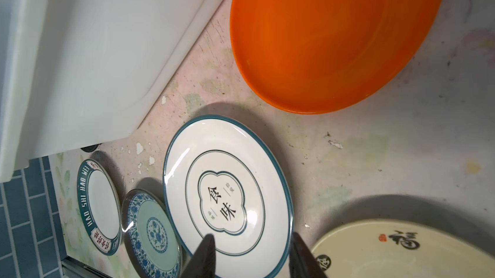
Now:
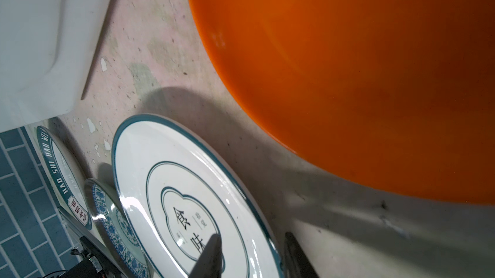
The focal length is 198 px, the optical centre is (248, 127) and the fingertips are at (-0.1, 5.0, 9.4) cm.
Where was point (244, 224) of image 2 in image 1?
[260, 175]
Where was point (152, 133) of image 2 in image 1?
[203, 128]
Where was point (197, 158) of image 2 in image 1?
[232, 136]
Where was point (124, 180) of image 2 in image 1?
[170, 176]
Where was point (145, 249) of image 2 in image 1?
[180, 235]
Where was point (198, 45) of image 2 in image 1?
[232, 77]
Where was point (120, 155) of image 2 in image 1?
[173, 154]
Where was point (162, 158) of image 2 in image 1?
[204, 149]
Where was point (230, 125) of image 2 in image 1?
[249, 116]
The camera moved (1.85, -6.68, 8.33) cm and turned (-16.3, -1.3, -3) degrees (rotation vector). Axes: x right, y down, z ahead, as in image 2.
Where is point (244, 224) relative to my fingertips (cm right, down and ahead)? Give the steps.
Match in image 1: (260, 175)
Lens distortion: small
Without the rotation = (260, 175) rotated by (16.3, 1.3, 3) degrees = (263, 118)
Disparity in y = 118 − 224 = -106 px
Pixels from centre = 118 − 127 = -9 px
Depth = (focal length × move down − pixels from centre × move ahead) ÷ disparity = (198 × (-6.68) − (-9) × 8.33) ÷ (-106) = (-1322.64 − (-74.97)) ÷ (-106) = -1247.67 ÷ (-106) = 11.8 cm
Right of the camera ≈ -0.3 cm
Down from the camera ≈ 5.3 cm
Offset = (right, down, depth) − fingertips = (-0.3, 5.3, 11.8) − (-0.1, 5.0, 9.4) = (-0.2, 0.3, 2.4) cm
If I closed now, would that point be between the fingertips? no
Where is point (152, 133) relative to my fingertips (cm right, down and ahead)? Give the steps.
Match in image 1: (203, 128)
Lens distortion: small
Without the rotation = (203, 128) rotated by (16.3, 1.3, 3) degrees = (207, 68)
Disparity in y = 68 − 133 = -65 px
Pixels from centre = 68 − 127 = -59 px
Depth = (focal length × move down − pixels from centre × move ahead) ÷ disparity = (198 × (-6.68) − (-59) × 8.33) ÷ (-65) = (-1322.64 − (-491.47)) ÷ (-65) = -831.17 ÷ (-65) = 12.8 cm
Right of the camera = (x − centre x) × depth ÷ focal length = (152 − 248) × 12.8 ÷ 198 = -6.2 cm
Down from the camera = (y − centre y) × depth ÷ focal length = (133 − 127) × 12.8 ÷ 198 = 0.4 cm
Offset = (right, down, depth) − fingertips = (-6.2, 0.4, 12.8) − (-0.1, 5.0, 9.4) = (-6.1, -4.6, 3.4) cm
If I closed now, would that point be between the fingertips? no
